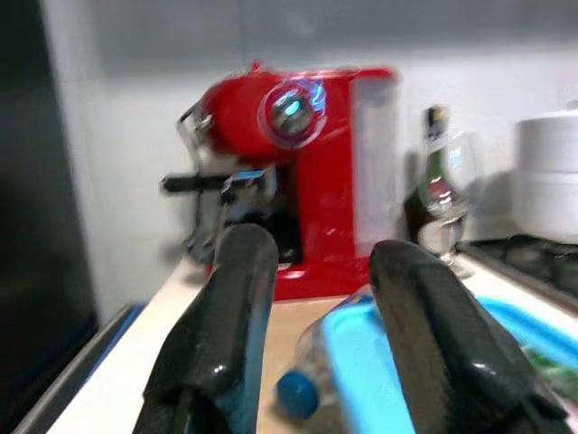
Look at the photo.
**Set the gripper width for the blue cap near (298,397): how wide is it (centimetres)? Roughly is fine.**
3 centimetres

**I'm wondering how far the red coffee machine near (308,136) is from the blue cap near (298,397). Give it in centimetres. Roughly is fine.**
29 centimetres

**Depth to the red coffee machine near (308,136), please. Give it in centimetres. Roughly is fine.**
42 centimetres

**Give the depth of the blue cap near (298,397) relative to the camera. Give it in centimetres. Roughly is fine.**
22 centimetres

